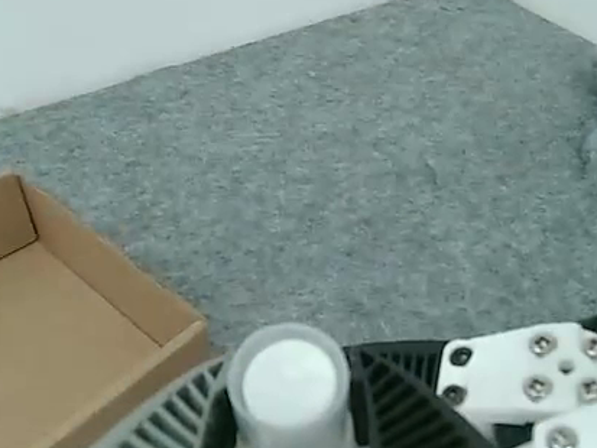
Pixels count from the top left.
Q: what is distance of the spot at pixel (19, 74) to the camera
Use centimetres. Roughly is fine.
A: 58 centimetres
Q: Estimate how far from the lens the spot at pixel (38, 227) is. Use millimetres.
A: 459 millimetres
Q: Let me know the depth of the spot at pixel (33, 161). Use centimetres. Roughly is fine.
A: 55 centimetres
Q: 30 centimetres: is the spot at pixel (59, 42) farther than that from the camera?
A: yes
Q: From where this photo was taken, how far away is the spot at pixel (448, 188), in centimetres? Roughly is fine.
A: 55 centimetres
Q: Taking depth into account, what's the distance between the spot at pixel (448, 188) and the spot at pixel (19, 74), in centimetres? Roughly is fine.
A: 38 centimetres
